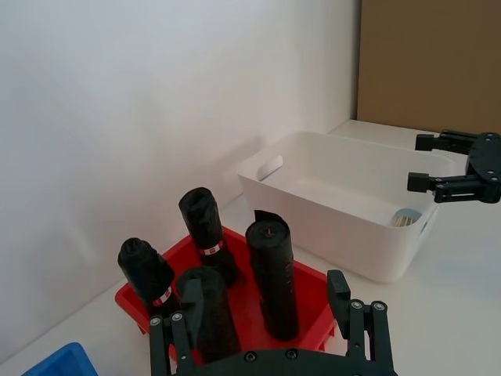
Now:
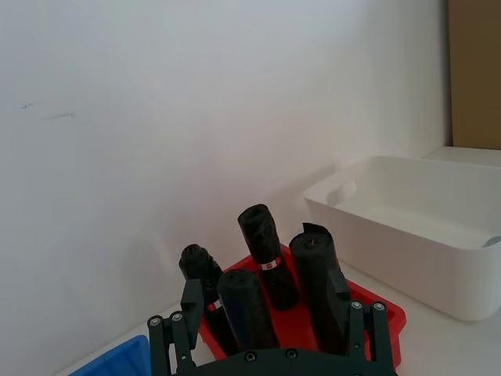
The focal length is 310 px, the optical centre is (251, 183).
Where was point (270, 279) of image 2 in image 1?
[214, 263]
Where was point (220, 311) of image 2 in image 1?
[167, 305]
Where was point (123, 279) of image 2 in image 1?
[32, 279]
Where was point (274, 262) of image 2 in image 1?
[217, 246]
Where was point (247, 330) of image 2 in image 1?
[211, 328]
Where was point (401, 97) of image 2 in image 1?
[319, 72]
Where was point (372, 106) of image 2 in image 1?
[294, 79]
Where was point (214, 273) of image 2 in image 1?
[160, 268]
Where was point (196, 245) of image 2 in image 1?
[136, 239]
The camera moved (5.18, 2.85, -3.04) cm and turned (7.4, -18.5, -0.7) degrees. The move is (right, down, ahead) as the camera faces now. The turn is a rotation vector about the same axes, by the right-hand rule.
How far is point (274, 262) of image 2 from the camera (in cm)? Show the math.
In image 1: (217, 246)
Lens distortion: small
With the camera's turn undone = (217, 246) rotated by (-7.4, 18.5, 0.7) degrees = (318, 291)
Parallax in x = 318 - 274 = 44 px
Pixels from centre = 318 - 251 = 67 px
Depth = (focal length * move right - pixels from centre * move ahead) / parallax = (310 * 5.18 - 67 * (-3.04)) / 44 = (1605.8 - (-203.68)) / 44 = 1809.48 / 44 = 41.1 cm
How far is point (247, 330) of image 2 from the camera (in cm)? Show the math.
In image 1: (211, 328)
Lens distortion: small
With the camera's turn undone = (211, 328) rotated by (-7.4, 18.5, 0.7) degrees = (311, 382)
Parallax in x = 311 - 247 = 64 px
Pixels from centre = 311 - 251 = 60 px
Depth = (focal length * move right - pixels from centre * move ahead) / parallax = (310 * 5.18 - 60 * (-3.04)) / 64 = (1605.8 - (-182.4)) / 64 = 1788.2 / 64 = 27.9 cm
